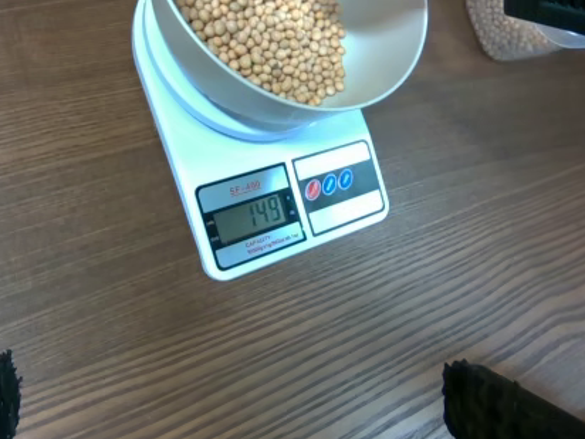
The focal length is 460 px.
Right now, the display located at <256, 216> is 0.210 metres from the gripper tips.
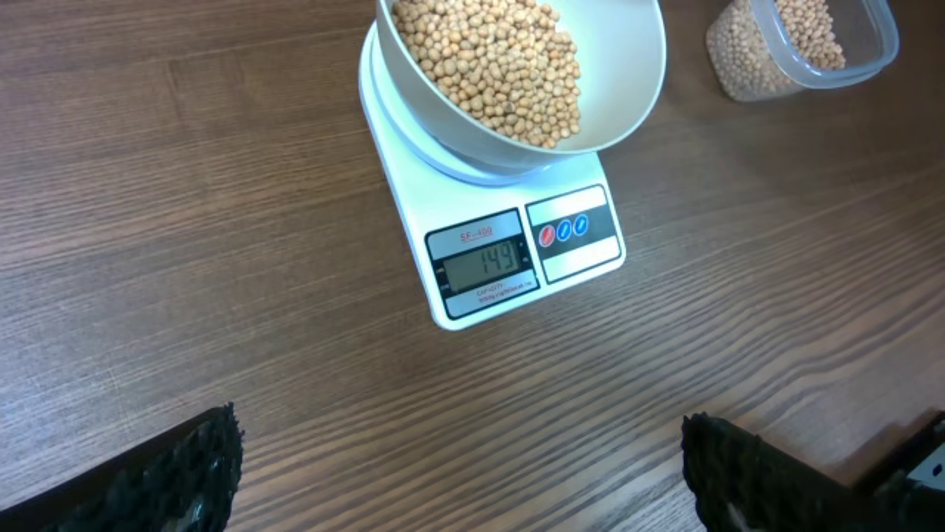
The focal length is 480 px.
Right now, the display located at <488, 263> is 0.210 metres from the gripper tips.
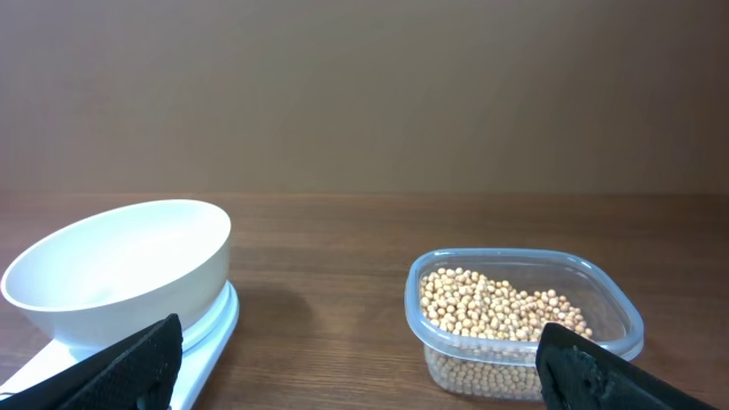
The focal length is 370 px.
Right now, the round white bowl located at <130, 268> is 0.360 metres from the gripper tips.
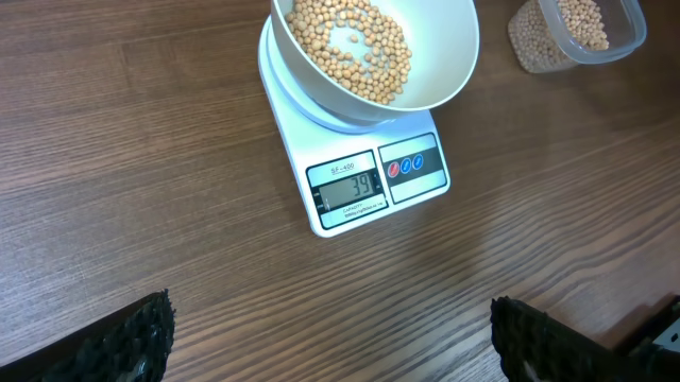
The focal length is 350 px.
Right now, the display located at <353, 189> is 0.210 metres from the gripper tips.
